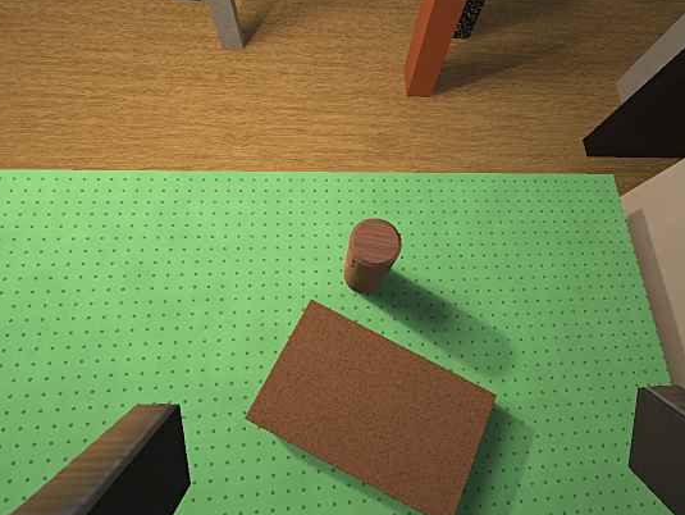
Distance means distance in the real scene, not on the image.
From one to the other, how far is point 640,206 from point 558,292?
0.294m

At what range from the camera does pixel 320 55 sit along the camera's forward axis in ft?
5.695

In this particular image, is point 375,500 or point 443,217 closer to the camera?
point 375,500

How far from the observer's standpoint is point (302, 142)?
159.2 cm

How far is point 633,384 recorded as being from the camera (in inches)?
17.95

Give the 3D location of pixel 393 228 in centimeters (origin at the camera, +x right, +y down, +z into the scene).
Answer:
(5.2, -2.9, 36.4)

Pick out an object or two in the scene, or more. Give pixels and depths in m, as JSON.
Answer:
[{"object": "box", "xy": [375, 411], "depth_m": 0.389}, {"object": "can", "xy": [370, 254], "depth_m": 0.355}]

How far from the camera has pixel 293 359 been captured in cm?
40.2

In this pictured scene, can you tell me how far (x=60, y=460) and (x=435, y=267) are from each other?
484mm

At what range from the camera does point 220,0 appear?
149.5 centimetres

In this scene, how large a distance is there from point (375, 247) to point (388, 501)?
29.2cm

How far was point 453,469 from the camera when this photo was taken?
375 millimetres

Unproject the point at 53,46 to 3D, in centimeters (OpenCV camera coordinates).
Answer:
(-124.7, -91.4, 167.8)

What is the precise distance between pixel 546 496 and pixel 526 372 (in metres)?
0.141

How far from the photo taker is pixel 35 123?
1.563 m

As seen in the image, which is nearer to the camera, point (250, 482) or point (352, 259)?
point (352, 259)

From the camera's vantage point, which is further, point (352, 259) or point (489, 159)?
point (489, 159)

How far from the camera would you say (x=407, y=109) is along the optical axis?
166.9cm
